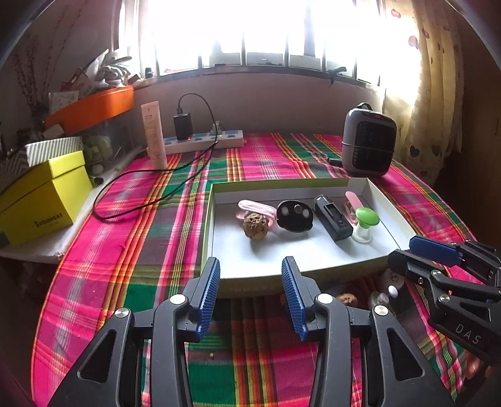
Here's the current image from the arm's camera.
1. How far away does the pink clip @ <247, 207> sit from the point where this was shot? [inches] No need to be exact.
9 in.
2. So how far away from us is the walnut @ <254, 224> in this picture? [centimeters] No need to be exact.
21 cm.
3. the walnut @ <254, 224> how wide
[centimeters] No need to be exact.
3 cm.
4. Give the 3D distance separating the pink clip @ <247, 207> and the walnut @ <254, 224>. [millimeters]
28 mm.
